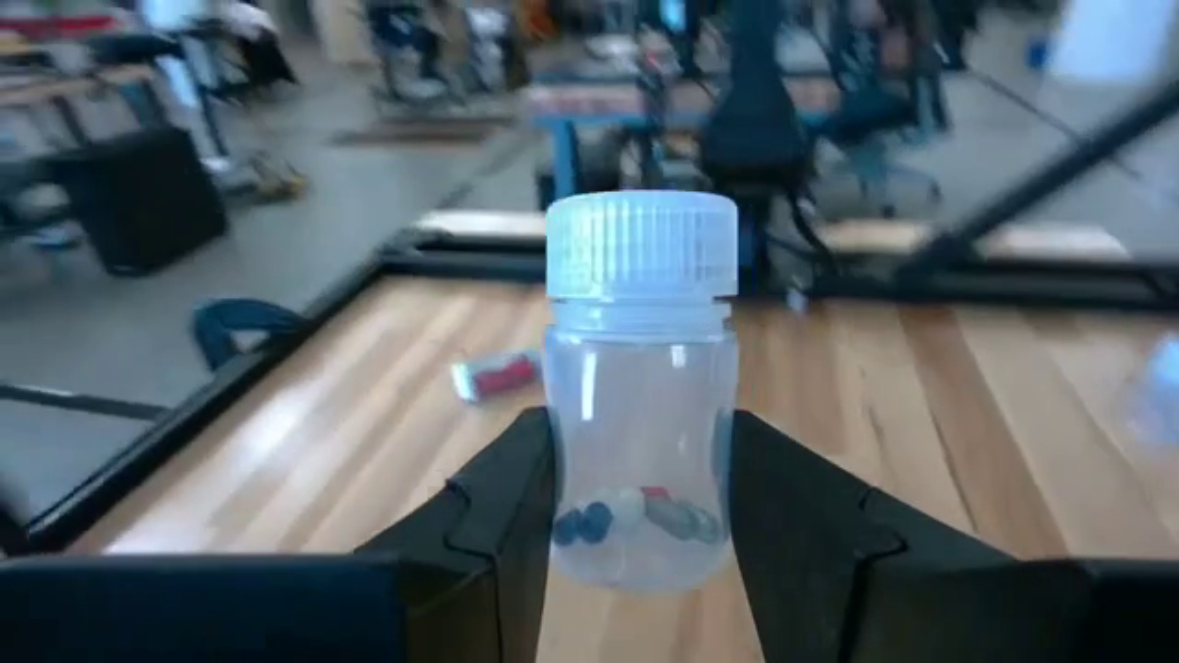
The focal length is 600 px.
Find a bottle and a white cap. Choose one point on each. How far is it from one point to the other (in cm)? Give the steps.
Bottle: pixel (640, 341), depth: about 9.2 cm
White cap: pixel (640, 245), depth: about 9.1 cm
Difference across the image: about 1.5 cm
Depth difference = 9.2 - 9.1 = 0.1 cm
Straight-line distance = sqrt(difference across the image^2 + depth difference^2) = sqrt(1.5^2 + 0.1^2) = 1.5 cm
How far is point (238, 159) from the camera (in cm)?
368.2
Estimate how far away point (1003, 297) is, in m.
0.49
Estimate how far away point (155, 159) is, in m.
2.73
